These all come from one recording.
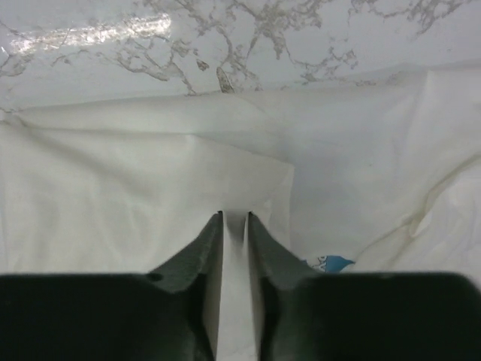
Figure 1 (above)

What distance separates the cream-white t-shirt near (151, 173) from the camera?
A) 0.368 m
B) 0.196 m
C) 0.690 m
B) 0.196 m
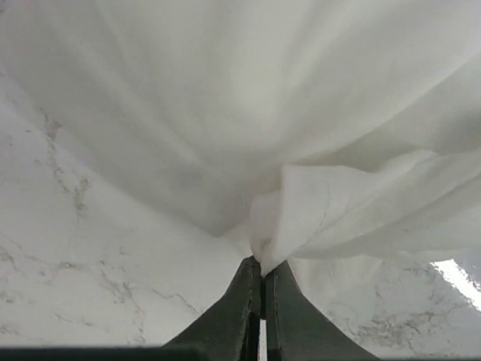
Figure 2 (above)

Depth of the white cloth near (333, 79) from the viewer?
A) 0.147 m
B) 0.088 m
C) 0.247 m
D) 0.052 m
A) 0.147 m
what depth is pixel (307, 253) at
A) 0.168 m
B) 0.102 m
A) 0.168 m
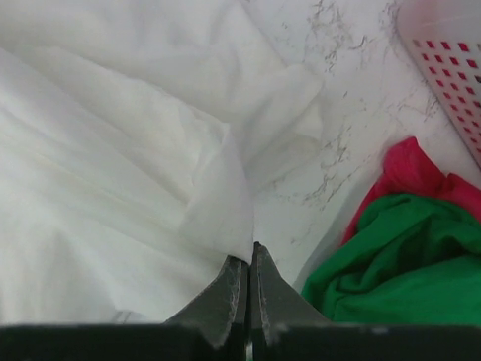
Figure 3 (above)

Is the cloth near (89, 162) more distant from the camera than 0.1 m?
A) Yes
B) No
A) Yes
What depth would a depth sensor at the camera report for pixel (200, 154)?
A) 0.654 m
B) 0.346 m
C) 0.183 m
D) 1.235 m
C) 0.183 m
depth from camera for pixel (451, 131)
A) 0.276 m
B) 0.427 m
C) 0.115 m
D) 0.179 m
A) 0.276 m
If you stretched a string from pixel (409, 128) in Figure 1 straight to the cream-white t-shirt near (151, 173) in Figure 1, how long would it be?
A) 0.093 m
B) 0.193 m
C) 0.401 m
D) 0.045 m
B) 0.193 m
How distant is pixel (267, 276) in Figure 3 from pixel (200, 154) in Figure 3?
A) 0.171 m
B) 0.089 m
B) 0.089 m
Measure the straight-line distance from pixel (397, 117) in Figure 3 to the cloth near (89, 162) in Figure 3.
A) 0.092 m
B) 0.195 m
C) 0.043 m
B) 0.195 m
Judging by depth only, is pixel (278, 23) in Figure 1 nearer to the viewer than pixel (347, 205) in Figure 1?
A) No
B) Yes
B) Yes
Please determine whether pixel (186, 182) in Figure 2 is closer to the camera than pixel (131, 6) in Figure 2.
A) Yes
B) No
B) No
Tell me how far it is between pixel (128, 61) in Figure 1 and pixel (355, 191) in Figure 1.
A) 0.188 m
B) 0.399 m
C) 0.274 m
A) 0.188 m
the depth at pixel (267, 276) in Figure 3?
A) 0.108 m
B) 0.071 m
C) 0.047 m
A) 0.108 m
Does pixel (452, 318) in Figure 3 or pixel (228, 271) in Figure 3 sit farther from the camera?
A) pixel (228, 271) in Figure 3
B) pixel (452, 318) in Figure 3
B) pixel (452, 318) in Figure 3
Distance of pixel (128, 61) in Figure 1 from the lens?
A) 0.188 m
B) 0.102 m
A) 0.188 m
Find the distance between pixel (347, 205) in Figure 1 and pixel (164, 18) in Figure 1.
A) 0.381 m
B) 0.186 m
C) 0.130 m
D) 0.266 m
B) 0.186 m
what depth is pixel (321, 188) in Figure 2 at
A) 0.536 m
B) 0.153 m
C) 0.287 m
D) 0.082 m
B) 0.153 m
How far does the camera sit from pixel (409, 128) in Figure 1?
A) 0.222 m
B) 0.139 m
A) 0.222 m
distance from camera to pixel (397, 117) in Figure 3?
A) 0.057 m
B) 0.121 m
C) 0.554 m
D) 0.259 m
D) 0.259 m
